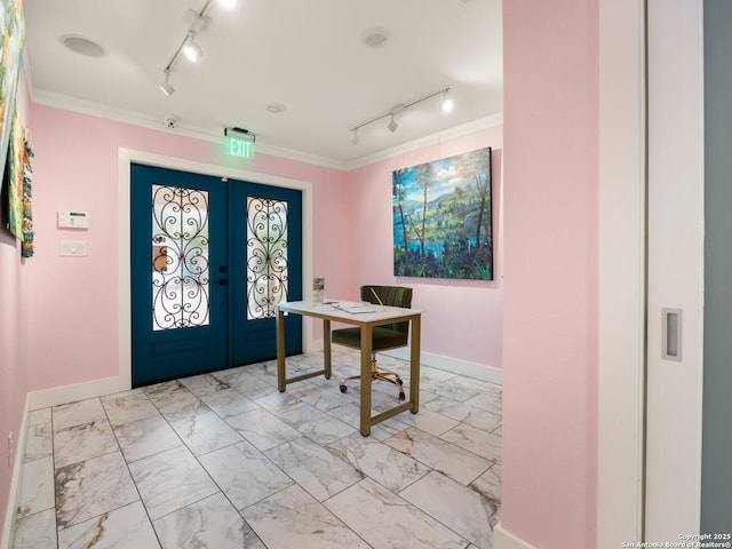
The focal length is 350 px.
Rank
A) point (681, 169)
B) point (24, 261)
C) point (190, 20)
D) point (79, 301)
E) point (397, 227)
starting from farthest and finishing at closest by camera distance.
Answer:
point (397, 227)
point (79, 301)
point (24, 261)
point (190, 20)
point (681, 169)

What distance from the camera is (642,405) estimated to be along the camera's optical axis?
1.09 m

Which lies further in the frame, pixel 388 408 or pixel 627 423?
pixel 388 408

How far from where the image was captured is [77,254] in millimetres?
3074

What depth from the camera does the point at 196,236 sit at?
376 cm

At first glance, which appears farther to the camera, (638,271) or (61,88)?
(61,88)

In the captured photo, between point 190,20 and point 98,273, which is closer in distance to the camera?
point 190,20

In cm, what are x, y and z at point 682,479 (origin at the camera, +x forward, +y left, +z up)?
(103, -93, -60)

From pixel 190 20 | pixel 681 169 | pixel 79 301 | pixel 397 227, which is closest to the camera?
pixel 681 169

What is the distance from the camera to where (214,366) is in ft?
12.9

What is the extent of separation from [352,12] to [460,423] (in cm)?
283

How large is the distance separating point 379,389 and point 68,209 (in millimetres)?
3193

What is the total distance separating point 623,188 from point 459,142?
294 cm

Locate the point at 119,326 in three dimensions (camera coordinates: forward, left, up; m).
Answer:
(3.31, 2.33, -0.49)

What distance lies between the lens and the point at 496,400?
3.09m

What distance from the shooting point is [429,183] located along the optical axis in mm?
3988

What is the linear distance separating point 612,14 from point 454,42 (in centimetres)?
140

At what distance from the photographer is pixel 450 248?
3828 mm

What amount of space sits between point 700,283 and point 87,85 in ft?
13.1

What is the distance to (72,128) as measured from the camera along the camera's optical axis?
3.06 m

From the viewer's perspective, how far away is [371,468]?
2066 millimetres

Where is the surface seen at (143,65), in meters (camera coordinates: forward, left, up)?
(2.55, 1.62, 1.52)

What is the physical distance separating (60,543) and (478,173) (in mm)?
3892
